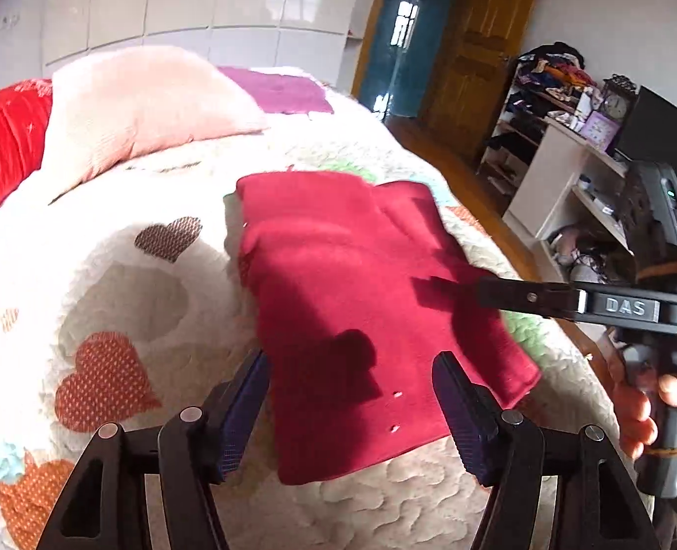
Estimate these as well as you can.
what's the real distance the point at (x=111, y=339) to the point at (x=172, y=426)
0.179 meters

What distance is there between the point at (x=534, y=182) and the point at (x=354, y=373)?
1.638 meters

Compute the depth of the point at (x=262, y=49) in camera coordinates.
1.434 meters

In terms of distance from the camera, does the point at (x=172, y=426) exceed the point at (x=534, y=182)?
no

depth of the point at (x=307, y=541)
0.117 meters

need distance the point at (x=447, y=368) to the point at (x=307, y=541)
0.127 meters

Tell me which of the point at (x=111, y=339) and the point at (x=447, y=368) is more distant from the lens.
the point at (x=111, y=339)

depth of the point at (x=354, y=373)
0.155 meters

